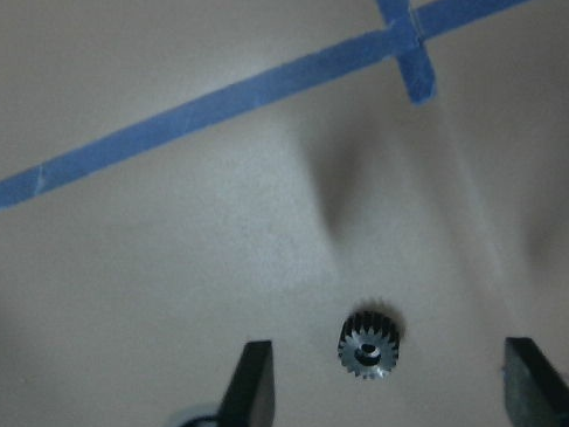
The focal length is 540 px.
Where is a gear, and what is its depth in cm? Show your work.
Pixel: (369, 338)
Edges: (365, 378), (371, 313)
Apparent span = sqrt((371 - 365)^2 + (378 - 313)^2) = 65 px
Physical span: about 2.3 cm
Depth = focal length * physical span / apparent span = 540 * 2.3 / 65 = 19.1 cm
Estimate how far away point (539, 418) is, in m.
0.12
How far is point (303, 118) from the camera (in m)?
0.18
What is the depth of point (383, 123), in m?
0.18
